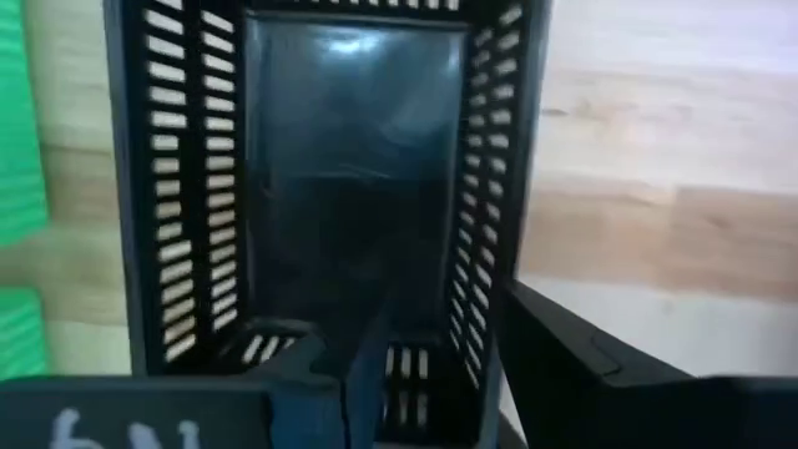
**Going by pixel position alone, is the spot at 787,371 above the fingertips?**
no

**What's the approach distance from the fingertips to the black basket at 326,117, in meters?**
0.067 m

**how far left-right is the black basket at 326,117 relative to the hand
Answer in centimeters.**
4.2 cm left

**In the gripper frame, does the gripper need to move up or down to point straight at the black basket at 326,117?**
up

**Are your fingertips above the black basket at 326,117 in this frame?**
no

